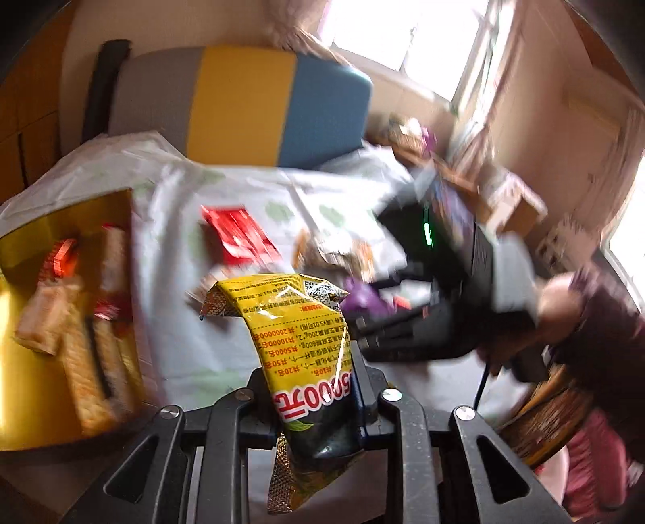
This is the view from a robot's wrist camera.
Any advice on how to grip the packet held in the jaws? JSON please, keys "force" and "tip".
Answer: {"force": "light", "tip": "Close just enough to stop it slipping, so the wrapper doesn't burst and the contents aren't crushed."}
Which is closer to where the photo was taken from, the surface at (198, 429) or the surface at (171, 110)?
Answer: surface at (198, 429)
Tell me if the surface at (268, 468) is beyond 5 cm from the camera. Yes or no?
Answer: yes
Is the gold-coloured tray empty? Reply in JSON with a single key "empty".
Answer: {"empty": false}
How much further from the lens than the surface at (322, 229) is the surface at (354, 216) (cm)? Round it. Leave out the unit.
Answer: 6
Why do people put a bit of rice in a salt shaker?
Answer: The rice absorbs moisture so the salt doesn't clump.
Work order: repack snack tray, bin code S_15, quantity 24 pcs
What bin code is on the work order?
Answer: S_15
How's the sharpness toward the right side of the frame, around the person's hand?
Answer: Soft, with visible blur
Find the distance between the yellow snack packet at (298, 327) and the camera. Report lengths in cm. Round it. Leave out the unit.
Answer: 9
